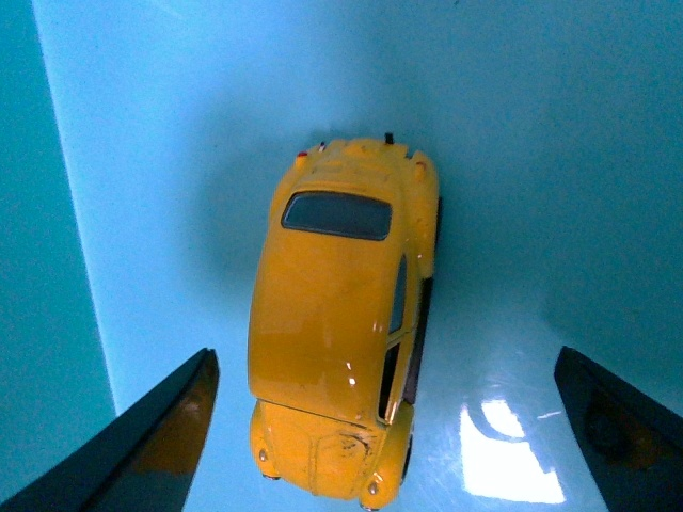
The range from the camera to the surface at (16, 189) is 145 mm.
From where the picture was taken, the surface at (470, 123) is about 120 mm away.
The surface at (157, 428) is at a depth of 72 mm.
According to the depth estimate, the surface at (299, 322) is 90 mm from the camera.
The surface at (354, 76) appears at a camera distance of 128 mm.
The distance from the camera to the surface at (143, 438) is 69 mm.
